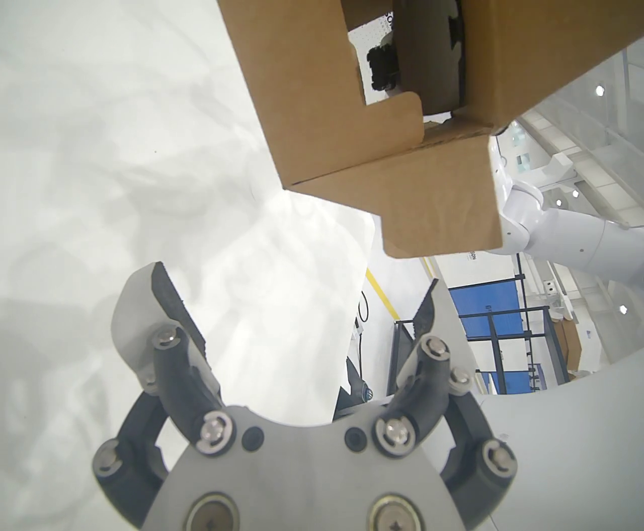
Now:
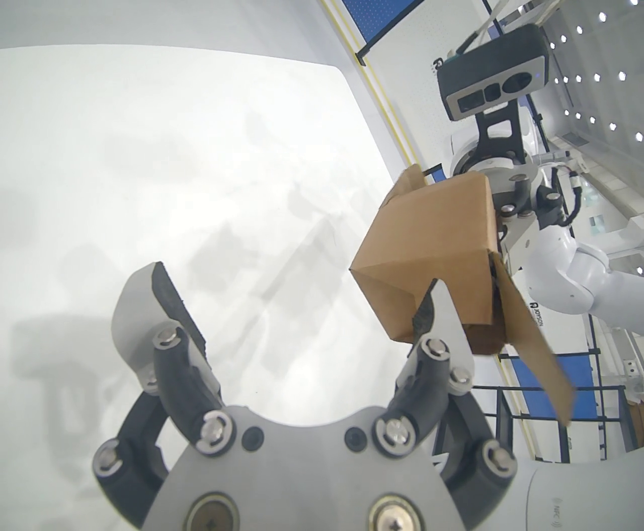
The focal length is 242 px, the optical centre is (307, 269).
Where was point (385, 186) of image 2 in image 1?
hidden
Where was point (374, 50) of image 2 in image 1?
out of view
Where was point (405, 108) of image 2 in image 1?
hidden
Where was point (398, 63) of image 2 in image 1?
out of view
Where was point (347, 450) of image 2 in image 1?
on the gripper
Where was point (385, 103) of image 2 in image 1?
hidden
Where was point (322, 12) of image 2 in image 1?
out of view
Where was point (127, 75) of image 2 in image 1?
out of view
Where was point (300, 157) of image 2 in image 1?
[186, 78]
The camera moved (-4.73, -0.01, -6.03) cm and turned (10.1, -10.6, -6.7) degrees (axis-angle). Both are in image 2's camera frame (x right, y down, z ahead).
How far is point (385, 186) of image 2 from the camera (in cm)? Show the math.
In image 1: hidden, so can't triangulate
Depth ≈ 57.0 cm
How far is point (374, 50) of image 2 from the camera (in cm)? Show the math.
In image 1: out of view, so can't triangulate
Depth ≈ 234.4 cm
